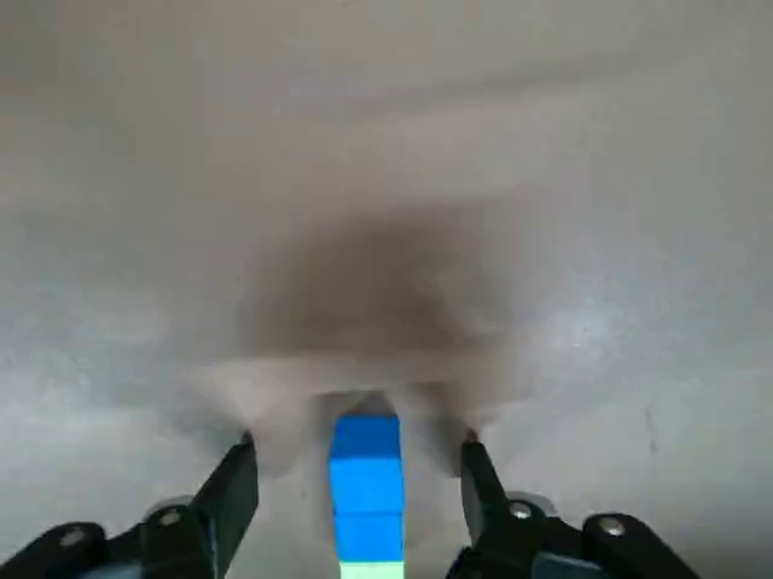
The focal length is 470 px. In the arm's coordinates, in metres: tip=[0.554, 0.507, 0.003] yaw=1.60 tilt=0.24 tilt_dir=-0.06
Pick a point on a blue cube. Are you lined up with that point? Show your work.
Blue cube: at (365, 463)
Where the gripper would land: (362, 455)
Gap right in the picture ~ 0.004 m
Gap up in the picture ~ 0.020 m
Picture right, in the arm's axes = (cos(yaw), sin(yaw)) = (cos(1.60), sin(1.60)) = (-0.029, 1.000)
Picture up, in the arm's axes = (-sin(yaw), cos(yaw)) = (-1.000, -0.029)
Move = gap right * picture right + gap up * picture up = 0.004 * (-0.029, 1.000) + 0.020 * (-1.000, -0.029) = (-0.020, 0.003) m
Goal = tip + move = (0.554, 0.507) + (-0.020, 0.003) = (0.534, 0.510) m
Length of the move = sqrt((-0.020)**2 + 0.003**2) = 0.02022 m
Lined up (within 0.02 m)? 0.02022 >= 0.02, so no
